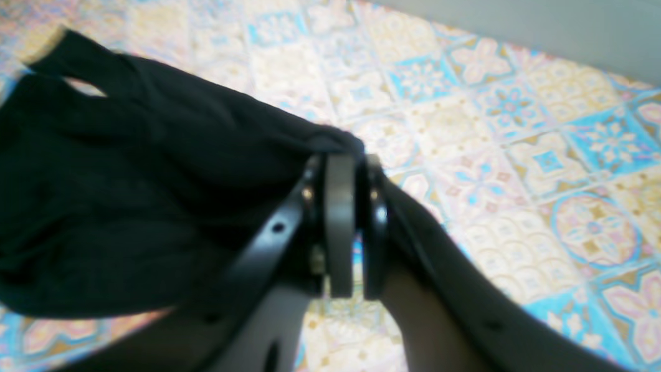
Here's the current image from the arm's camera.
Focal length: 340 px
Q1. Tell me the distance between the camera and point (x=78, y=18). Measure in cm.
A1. 58.0

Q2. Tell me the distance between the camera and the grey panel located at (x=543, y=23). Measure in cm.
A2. 44.9

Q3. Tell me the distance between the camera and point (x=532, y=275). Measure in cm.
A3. 31.9

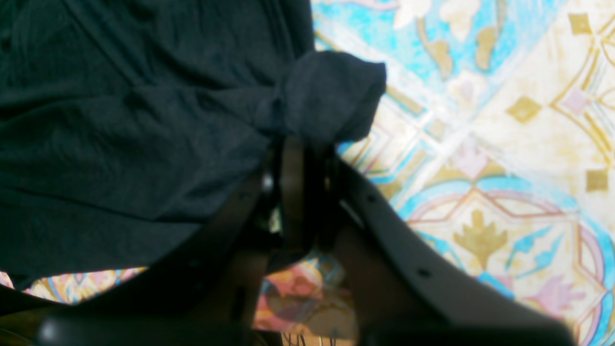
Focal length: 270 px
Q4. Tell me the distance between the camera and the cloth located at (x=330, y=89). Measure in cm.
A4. 10.5

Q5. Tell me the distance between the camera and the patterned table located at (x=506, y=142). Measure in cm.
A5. 9.6

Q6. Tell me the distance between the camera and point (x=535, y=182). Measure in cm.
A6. 9.3

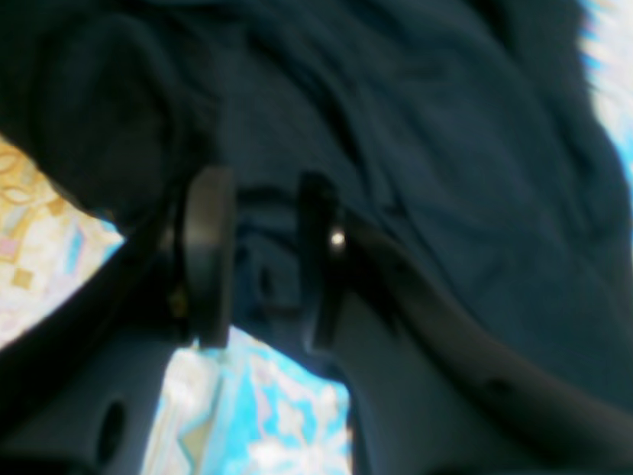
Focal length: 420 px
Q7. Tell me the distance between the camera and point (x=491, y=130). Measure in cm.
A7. 22.8

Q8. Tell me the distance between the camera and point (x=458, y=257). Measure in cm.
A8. 21.8

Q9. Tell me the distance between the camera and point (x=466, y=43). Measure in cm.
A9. 22.0

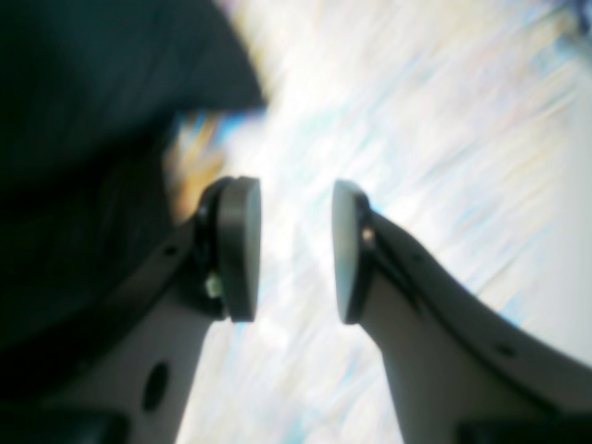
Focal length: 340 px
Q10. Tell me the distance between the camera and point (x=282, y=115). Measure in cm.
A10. 22.7

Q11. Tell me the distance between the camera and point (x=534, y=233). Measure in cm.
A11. 32.2

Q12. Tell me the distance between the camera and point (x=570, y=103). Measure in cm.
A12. 36.7

